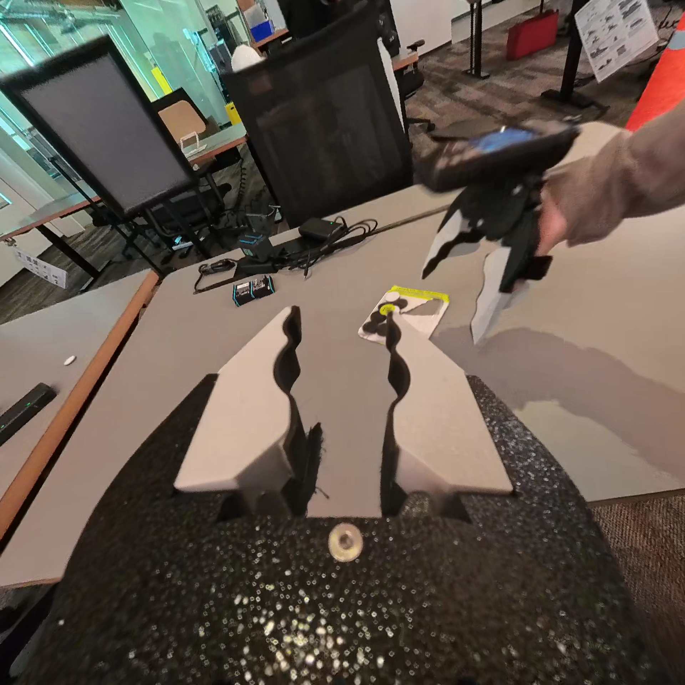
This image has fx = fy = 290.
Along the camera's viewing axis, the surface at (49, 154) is 77.6 in out.
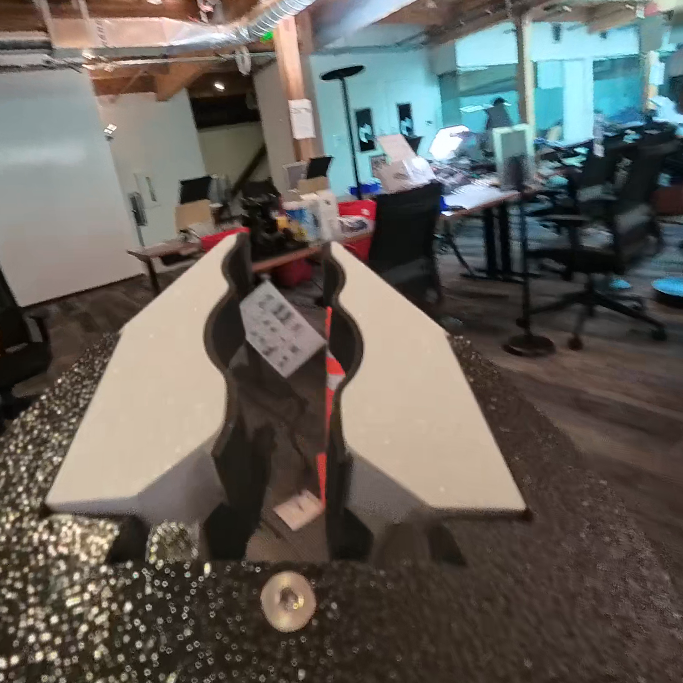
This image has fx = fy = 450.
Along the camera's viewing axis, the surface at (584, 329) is 109.1 in out.
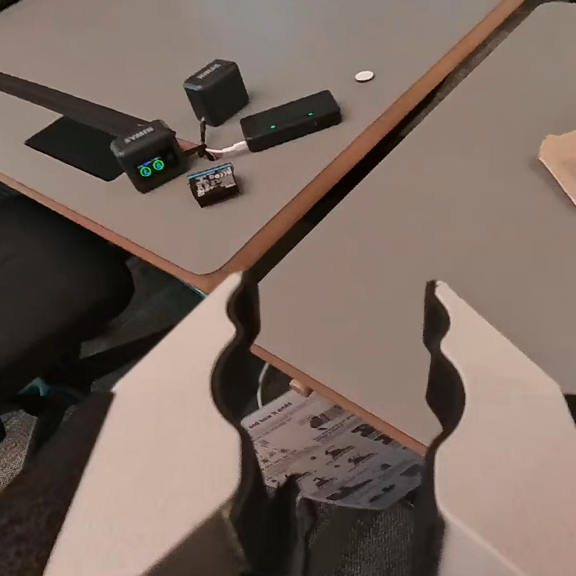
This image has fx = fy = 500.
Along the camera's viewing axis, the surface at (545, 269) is 18.6 in out.
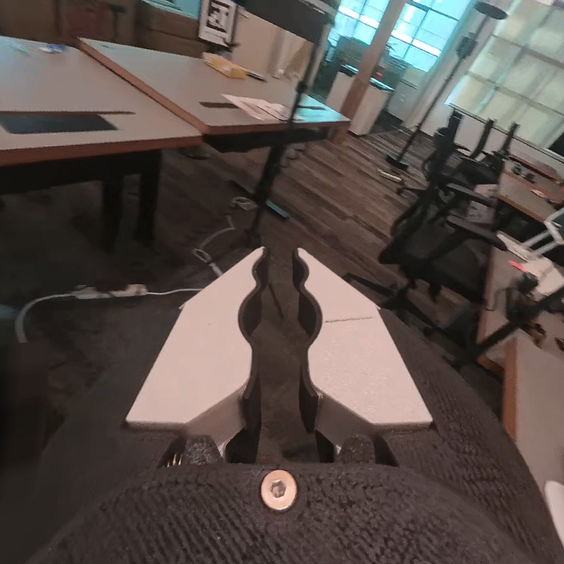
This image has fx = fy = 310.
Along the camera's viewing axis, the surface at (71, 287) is 52.3 in out.
